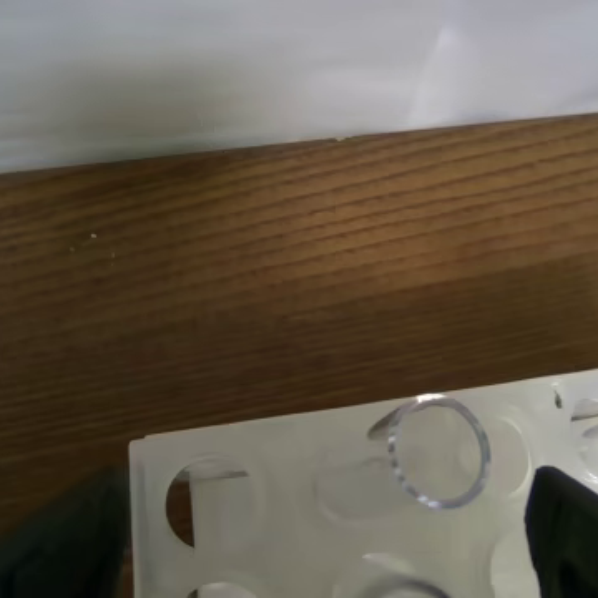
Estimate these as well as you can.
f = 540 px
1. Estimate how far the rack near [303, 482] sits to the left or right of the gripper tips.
0.5 cm left.
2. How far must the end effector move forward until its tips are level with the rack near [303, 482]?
1.2 cm.
